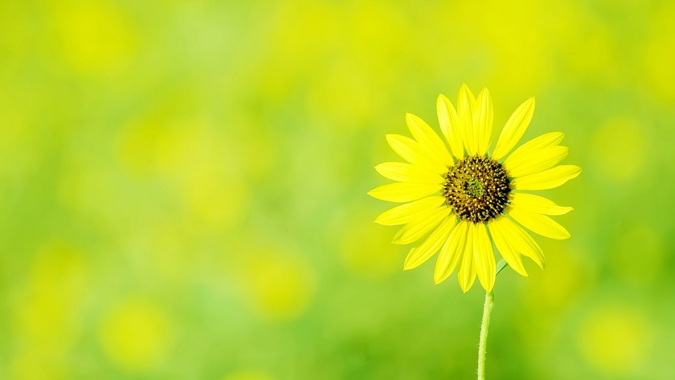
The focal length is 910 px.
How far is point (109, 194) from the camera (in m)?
0.448
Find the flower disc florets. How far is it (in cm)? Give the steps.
Pixel: (476, 189)
Edges: (474, 155), (479, 222)
Span in pixels = sqrt((479 - 474)^2 + (222 - 155)^2) = 67 px
Physical span ≈ 2.3 cm
Depth = focal length * physical span / span in pixels = 910 * 2.3 / 67 = 31.2 cm
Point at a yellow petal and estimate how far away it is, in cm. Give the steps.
Pixel: (410, 211)
Edges: (375, 222), (445, 199)
Span in pixels = sqrt((445 - 375)^2 + (222 - 199)^2) = 74 px
Physical span ≈ 2.5 cm
Depth = focal length * physical span / span in pixels = 910 * 2.5 / 74 = 30.7 cm
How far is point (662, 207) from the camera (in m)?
0.418
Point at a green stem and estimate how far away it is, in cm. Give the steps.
Pixel: (484, 334)
Edges: (479, 379), (489, 291)
Span in pixels = sqrt((489 - 479)^2 + (379 - 291)^2) = 89 px
Physical span ≈ 2.7 cm
Depth = focal length * physical span / span in pixels = 910 * 2.7 / 89 = 27.6 cm
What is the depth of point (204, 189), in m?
0.442
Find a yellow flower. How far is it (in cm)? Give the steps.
Pixel: (473, 190)
Edges: (394, 236), (562, 137)
Span in pixels = sqrt((562 - 394)^2 + (236 - 137)^2) = 195 px
Physical span ≈ 6.6 cm
Depth = focal length * physical span / span in pixels = 910 * 6.6 / 195 = 30.8 cm
